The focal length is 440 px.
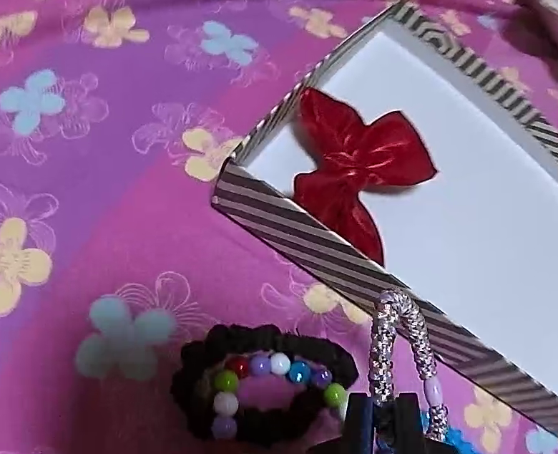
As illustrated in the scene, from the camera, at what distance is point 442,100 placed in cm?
31.5

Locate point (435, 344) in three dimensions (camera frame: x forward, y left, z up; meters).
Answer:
(0.199, -0.075, -0.057)

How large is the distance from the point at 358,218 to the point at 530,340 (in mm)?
143

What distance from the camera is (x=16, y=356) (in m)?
0.150

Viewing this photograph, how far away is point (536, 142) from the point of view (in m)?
0.321

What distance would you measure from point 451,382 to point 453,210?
0.363ft

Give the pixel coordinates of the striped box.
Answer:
(443, 346)

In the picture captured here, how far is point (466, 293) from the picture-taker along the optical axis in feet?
0.776

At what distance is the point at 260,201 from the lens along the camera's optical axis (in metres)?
0.184

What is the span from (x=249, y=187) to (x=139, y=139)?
7.2 cm

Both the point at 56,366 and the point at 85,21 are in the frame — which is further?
the point at 85,21

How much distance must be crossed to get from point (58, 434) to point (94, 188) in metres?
0.106

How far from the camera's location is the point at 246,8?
0.945ft

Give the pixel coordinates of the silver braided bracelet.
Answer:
(400, 342)

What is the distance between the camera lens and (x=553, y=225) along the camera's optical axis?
30.2 centimetres

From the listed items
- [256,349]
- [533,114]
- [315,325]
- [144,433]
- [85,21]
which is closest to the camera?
[144,433]

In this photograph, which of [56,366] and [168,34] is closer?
[56,366]

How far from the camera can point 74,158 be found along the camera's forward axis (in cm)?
19.6

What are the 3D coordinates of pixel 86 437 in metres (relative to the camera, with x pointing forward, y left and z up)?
(0.145, 0.079, -0.075)
